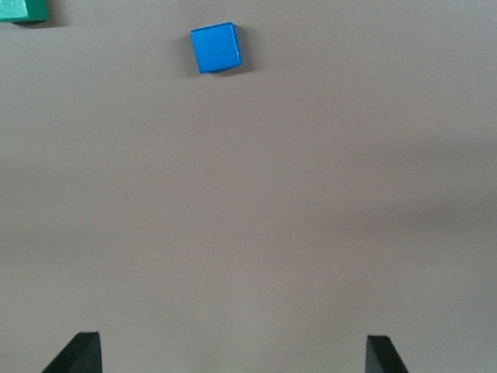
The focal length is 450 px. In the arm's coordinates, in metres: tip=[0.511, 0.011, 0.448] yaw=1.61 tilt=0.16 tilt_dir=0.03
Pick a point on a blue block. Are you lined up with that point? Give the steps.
Blue block: at (214, 41)
Where the gripper would land: (256, 135)
Gap right in the image ≈ -0.045 m
Gap up in the image ≈ 0.120 m
Image right, in the arm's axes = (cos(yaw), sin(yaw)) = (cos(1.61), sin(1.61)) = (-0.039, 0.999)
Image up, in the arm's axes = (-sin(yaw), cos(yaw)) = (-0.999, -0.039)
Move = gap right × image right + gap up × image up = -0.045 × (-0.039, 0.999) + 0.120 × (-0.999, -0.039) = (-0.118, -0.050) m
Goal = tip + move = (0.511, 0.011) + (-0.118, -0.050) = (0.393, -0.039) m
Length of the move = √((-0.118)² + (-0.050)²) = 0.128 m
Lined up (within 0.02 m)? 0.128 ≥ 0.02, so no
